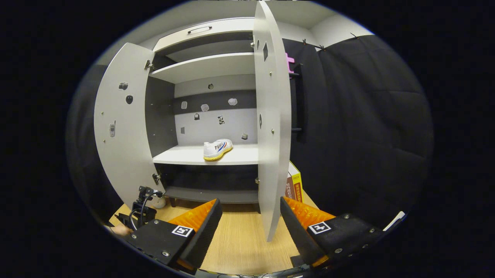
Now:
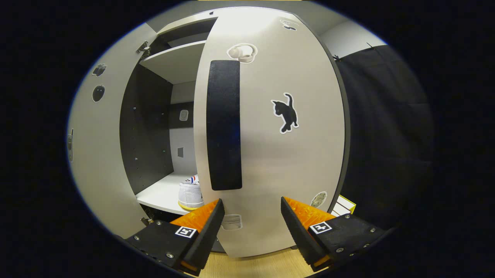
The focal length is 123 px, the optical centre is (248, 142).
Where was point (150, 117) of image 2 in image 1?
[160, 108]
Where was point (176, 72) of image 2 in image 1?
[175, 75]
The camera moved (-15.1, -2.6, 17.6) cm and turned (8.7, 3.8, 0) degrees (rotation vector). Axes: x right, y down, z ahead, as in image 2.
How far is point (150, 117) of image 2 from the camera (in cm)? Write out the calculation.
Same point in image 1: (160, 108)
Lens distortion: too large to triangulate
Depth by eye ≈ 31.4 cm
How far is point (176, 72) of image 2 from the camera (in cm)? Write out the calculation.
Same point in image 1: (175, 75)
Lens distortion: too large to triangulate
Depth by eye ≈ 34.7 cm
